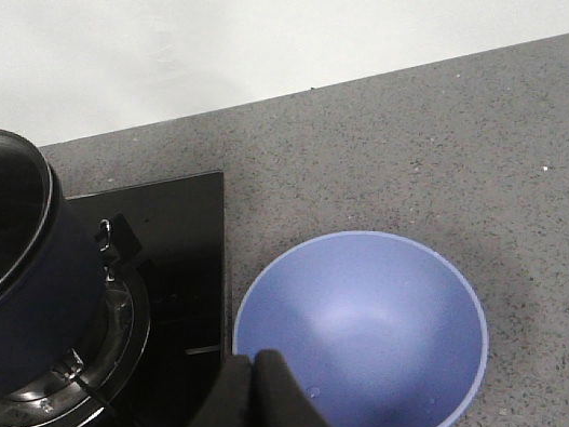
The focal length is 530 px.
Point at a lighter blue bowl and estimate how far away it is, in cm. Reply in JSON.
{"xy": [376, 324], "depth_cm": 38.7}
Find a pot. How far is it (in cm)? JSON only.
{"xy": [7, 269], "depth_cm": 29.8}
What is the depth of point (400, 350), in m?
0.372
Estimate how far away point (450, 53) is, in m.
0.577
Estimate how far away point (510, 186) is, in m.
0.446
